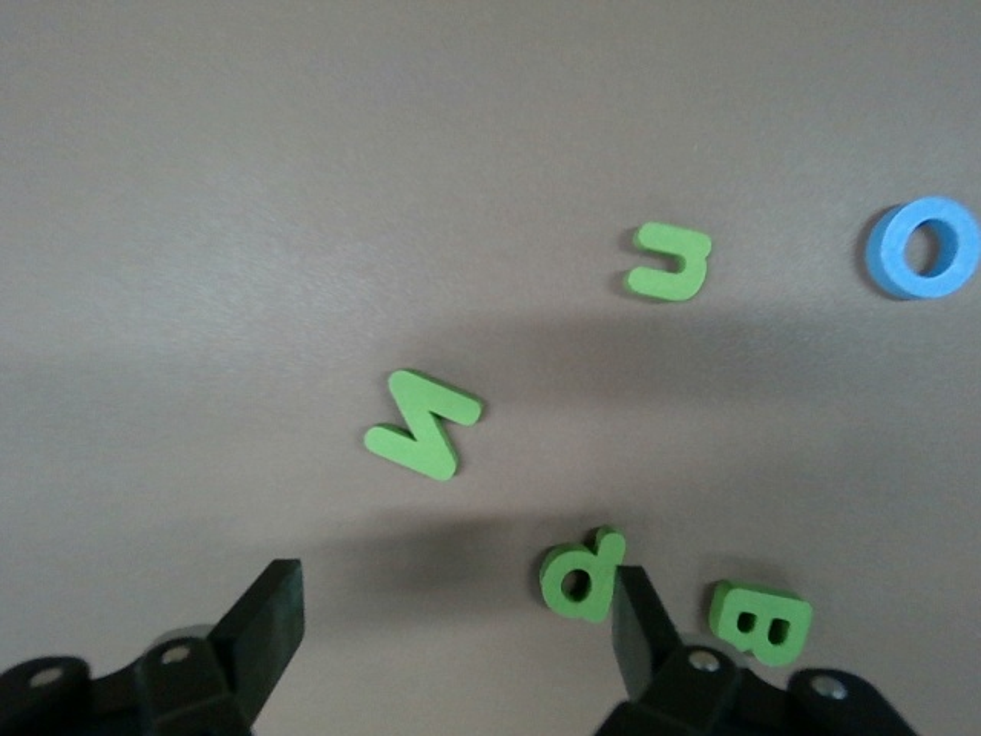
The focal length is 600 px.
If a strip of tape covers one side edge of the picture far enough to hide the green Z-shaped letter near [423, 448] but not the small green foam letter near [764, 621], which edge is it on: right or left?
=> left
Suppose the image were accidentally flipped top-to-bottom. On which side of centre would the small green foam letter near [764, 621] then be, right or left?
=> right
